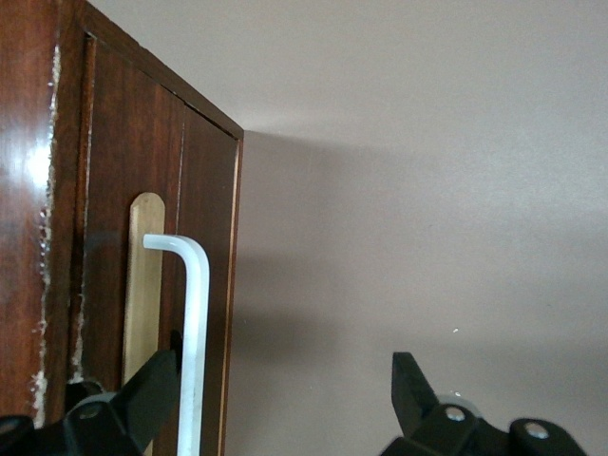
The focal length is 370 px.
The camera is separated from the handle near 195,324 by 18.1 cm.
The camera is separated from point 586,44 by 29.4 cm.
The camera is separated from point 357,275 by 32.4 cm.
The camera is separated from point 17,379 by 13.3 cm.
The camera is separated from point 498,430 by 10.5 cm.
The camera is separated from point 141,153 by 18.2 cm.
